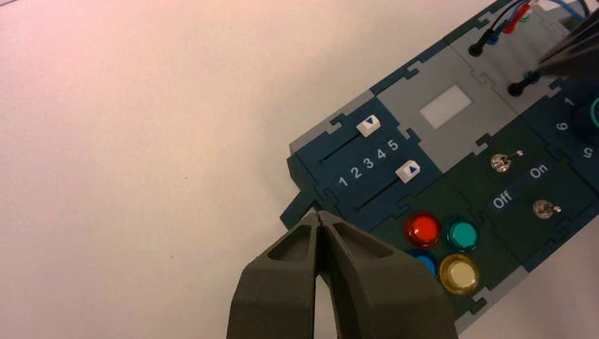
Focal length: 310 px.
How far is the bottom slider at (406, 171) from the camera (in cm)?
27.0
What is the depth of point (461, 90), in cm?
30.2
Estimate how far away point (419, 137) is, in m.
0.291
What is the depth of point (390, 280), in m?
0.076
